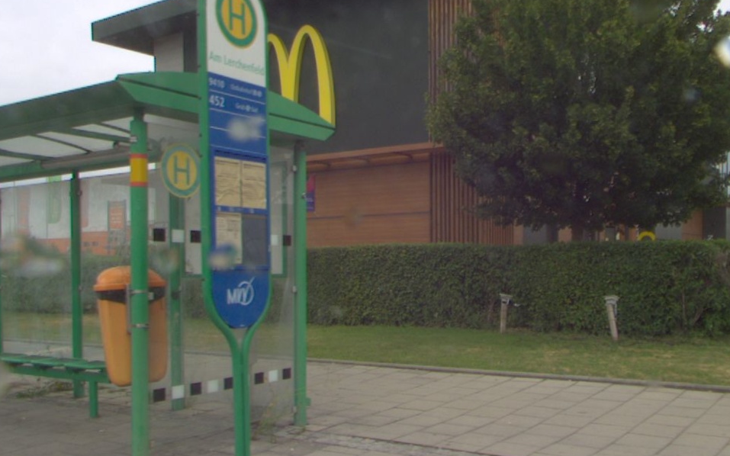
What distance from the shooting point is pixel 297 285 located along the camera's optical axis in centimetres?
600

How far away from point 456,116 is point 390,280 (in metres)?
3.36

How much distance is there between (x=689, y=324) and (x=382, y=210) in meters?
11.7

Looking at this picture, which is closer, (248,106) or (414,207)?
(248,106)

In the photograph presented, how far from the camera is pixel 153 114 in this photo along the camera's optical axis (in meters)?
5.06

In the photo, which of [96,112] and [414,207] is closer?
[96,112]

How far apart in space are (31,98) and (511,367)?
5.37 metres

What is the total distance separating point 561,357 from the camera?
28.5 feet

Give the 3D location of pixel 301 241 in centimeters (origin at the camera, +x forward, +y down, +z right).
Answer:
(602, 11, -49)

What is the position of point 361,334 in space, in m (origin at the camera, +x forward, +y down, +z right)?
(11.79, 1.62, -0.04)

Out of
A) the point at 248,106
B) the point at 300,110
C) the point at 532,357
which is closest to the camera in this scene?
the point at 248,106

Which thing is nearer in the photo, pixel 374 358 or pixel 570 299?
pixel 374 358

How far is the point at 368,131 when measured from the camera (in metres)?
21.3

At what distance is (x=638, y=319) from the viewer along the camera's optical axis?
1045 cm

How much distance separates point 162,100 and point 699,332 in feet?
26.9

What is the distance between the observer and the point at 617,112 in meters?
10.4

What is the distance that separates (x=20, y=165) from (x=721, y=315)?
29.3ft

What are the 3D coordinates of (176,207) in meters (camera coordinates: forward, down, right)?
(6.95, -0.17, -1.68)

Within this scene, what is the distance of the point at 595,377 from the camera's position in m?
7.43

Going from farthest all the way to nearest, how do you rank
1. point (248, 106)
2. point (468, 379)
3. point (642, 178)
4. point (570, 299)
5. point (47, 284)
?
point (47, 284) > point (570, 299) > point (642, 178) > point (468, 379) > point (248, 106)

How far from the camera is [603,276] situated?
10.7 metres

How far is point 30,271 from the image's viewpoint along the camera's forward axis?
67.1ft

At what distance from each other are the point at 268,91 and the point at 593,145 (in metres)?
6.64
